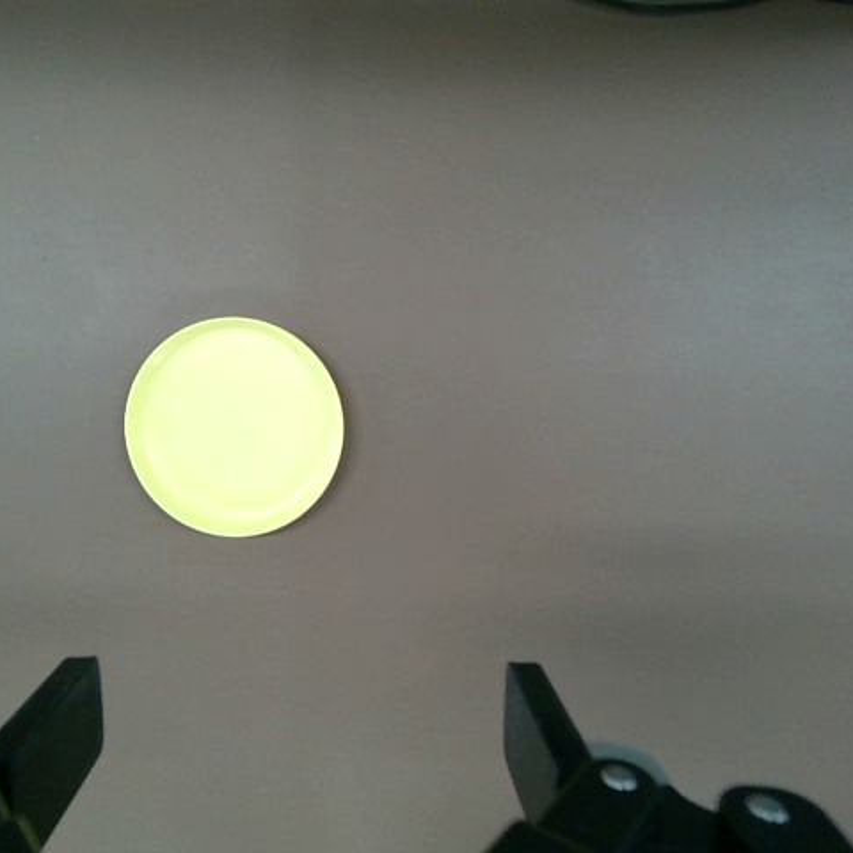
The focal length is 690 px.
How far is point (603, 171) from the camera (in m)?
0.568
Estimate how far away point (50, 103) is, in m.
0.581
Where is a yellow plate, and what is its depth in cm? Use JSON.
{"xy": [235, 416], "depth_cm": 59.0}
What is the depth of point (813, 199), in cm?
56.3
